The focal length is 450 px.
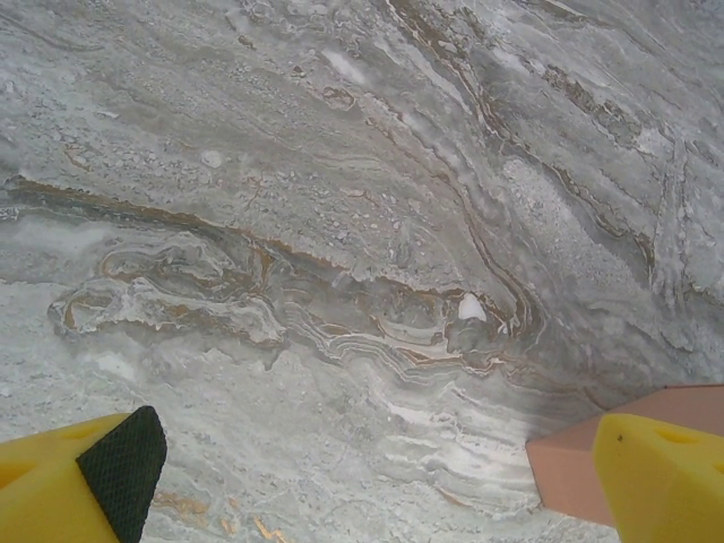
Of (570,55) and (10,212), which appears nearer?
(10,212)

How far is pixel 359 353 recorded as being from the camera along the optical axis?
0.25 m

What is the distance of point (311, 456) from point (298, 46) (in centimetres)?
24.5

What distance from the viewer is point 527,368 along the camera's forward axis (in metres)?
0.29

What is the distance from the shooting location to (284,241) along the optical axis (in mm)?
246

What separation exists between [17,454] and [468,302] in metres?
0.25

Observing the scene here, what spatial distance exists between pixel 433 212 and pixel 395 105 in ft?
0.26

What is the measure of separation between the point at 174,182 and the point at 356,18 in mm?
179

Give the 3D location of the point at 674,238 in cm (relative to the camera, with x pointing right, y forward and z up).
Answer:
(27.9, 39.9, 3.1)

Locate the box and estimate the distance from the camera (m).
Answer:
(565, 464), 0.248 m

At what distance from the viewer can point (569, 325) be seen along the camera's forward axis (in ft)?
1.04

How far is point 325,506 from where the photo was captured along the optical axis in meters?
0.22

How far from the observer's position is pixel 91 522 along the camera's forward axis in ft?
0.24

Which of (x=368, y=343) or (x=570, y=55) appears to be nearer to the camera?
(x=368, y=343)

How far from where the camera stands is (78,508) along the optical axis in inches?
2.74

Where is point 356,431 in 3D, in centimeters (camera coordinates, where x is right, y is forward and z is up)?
(-0.6, 23.6, -8.5)

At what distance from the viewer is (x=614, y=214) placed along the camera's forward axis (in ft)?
1.22
